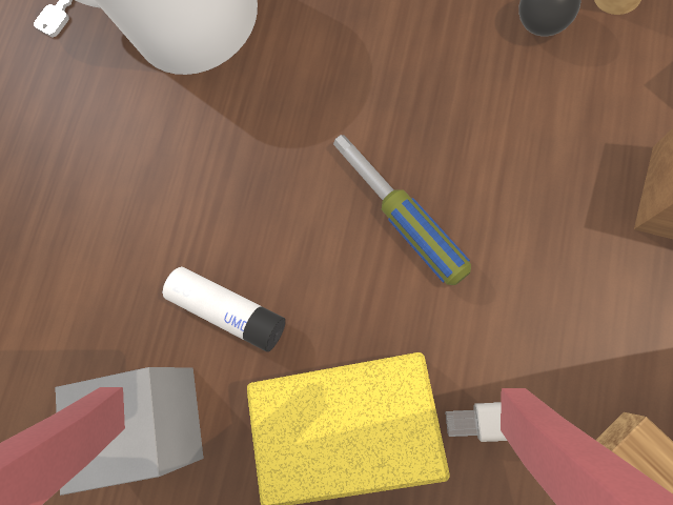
[request] What's the camera's distance to the spot at pixel [399, 199]? Reply in plain English.
[reply] In camera coordinates, the spot at pixel [399, 199] has a depth of 27.5 cm.
[request] What's the distance from my viewpoint to the sponge located at [346, 431]? Reply in plain English.
[reply] The sponge located at [346, 431] appears at a camera distance of 23.4 cm.
[request] How far is the spot at pixel [651, 248] away from the screwdriver located at [411, 221]? Reply in plain English.
[reply] Measured in 3D, the distance from the spot at pixel [651, 248] to the screwdriver located at [411, 221] is 12.8 cm.
[request] Estimate the real-world distance between the key located at [53, 18] and the plug located at [476, 422]. Reply in plain English.
[reply] The 3D distance between the key located at [53, 18] and the plug located at [476, 422] comes to 39.4 cm.
[request] Work out how far the plug located at [476, 422] is from the camera's viewpoint. Reply in plain English.
[reply] The estimated depth of the plug located at [476, 422] from the camera is 24.7 cm.
[request] Camera-to-block located at [641, 447] range? Reply in plain English.
[reply] Looking through the camera, the block located at [641, 447] is about 22.1 cm away.
